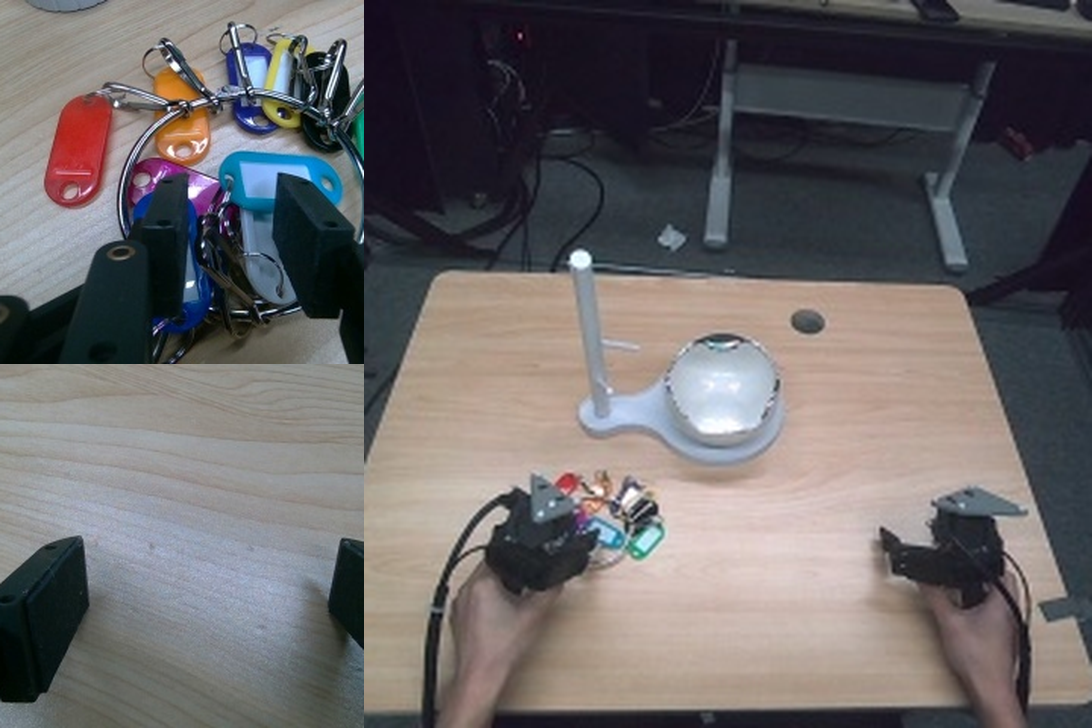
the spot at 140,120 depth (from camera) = 14 cm
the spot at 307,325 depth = 10 cm
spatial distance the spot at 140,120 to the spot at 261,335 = 9 cm
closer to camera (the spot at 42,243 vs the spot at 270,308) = the spot at 270,308
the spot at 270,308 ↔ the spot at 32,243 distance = 9 cm
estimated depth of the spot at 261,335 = 10 cm
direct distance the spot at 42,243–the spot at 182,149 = 6 cm
